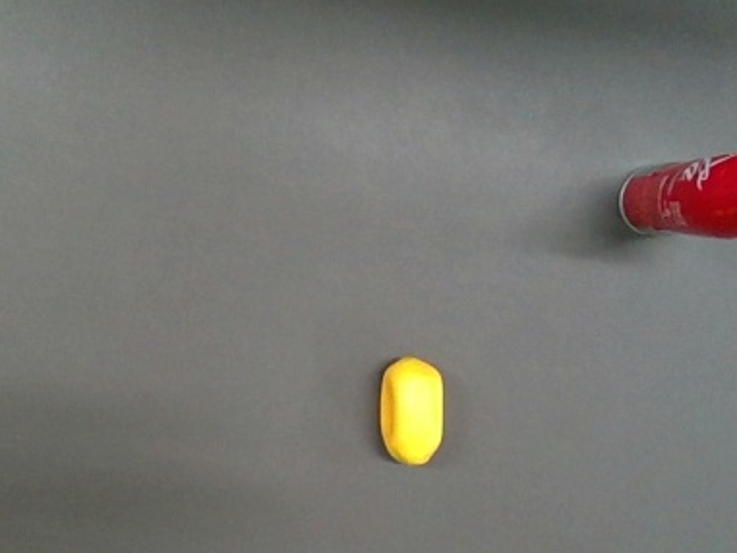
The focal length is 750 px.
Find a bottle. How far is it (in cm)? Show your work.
Pixel: (728, 194)
Endpoints: (733, 155), (733, 236)
Span in pixels = 236 − 155 = 81 px
Real span ≈ 4.8 cm
Depth = focal length × real span ÷ span in pixels = 750 × 4.8 ÷ 81 = 44.4 cm
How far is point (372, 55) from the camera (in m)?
0.542
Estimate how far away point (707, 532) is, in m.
0.608
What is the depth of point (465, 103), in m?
0.548
